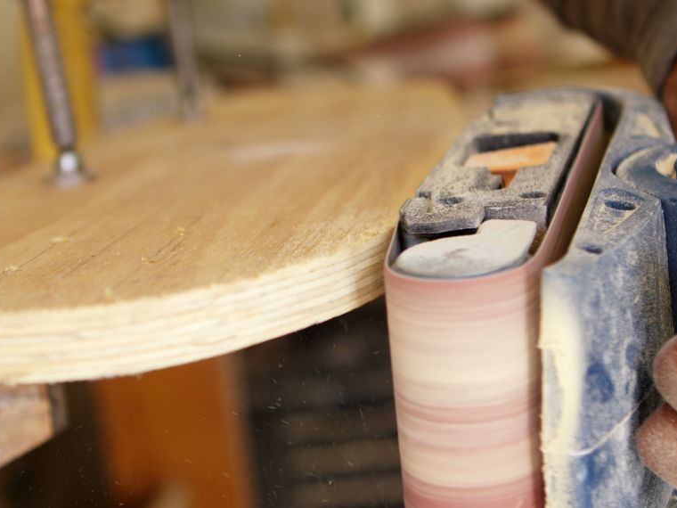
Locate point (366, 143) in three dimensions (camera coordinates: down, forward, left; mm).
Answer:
(-101, 811, -26)

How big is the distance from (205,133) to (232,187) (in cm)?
31

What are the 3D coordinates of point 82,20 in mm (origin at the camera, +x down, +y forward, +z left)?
(-315, 1215, 346)

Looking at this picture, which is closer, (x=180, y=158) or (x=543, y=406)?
(x=543, y=406)

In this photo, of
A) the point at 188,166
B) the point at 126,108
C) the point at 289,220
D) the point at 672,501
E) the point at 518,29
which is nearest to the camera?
the point at 672,501

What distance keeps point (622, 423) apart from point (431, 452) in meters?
0.09

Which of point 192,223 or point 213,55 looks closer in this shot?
point 192,223

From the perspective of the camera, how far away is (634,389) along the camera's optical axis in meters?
0.40

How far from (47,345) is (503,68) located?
168cm

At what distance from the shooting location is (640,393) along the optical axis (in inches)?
16.2

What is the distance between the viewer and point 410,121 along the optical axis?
90 cm

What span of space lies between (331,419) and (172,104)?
924 mm

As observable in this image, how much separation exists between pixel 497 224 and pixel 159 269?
179 mm

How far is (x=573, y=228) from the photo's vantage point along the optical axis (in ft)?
1.61

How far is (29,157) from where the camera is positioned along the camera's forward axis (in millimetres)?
1265

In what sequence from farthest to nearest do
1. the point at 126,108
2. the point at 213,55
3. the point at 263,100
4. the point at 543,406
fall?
1. the point at 213,55
2. the point at 126,108
3. the point at 263,100
4. the point at 543,406

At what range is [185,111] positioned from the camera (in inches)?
41.3

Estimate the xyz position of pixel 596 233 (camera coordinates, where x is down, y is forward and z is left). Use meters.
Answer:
(-0.01, 0.40, -0.12)

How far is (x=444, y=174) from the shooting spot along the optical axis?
20.2 inches

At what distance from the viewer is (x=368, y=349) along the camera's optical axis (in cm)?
50

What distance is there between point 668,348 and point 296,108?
29.6 inches

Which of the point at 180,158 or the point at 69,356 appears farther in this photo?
the point at 180,158

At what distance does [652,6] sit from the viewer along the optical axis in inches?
29.5
